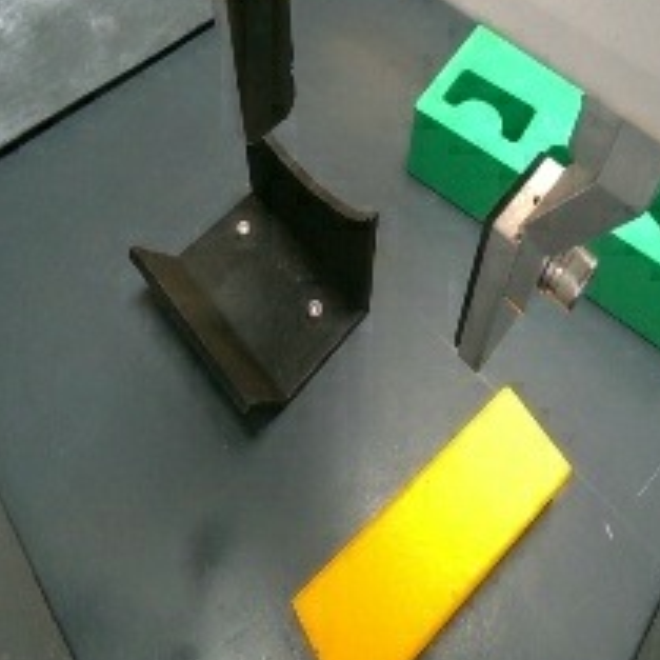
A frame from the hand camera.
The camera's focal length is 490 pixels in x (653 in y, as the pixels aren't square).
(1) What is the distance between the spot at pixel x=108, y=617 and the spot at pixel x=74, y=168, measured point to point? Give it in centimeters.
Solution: 26.9
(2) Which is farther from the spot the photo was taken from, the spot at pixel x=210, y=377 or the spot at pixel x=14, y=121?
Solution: spot at pixel x=14, y=121
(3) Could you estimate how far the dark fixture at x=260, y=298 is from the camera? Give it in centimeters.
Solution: 33.9
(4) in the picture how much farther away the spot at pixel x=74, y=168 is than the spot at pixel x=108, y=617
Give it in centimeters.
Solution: 13.7
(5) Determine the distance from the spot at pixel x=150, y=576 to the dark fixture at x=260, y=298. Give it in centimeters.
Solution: 14.4
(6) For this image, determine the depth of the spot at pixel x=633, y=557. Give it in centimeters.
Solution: 27.5
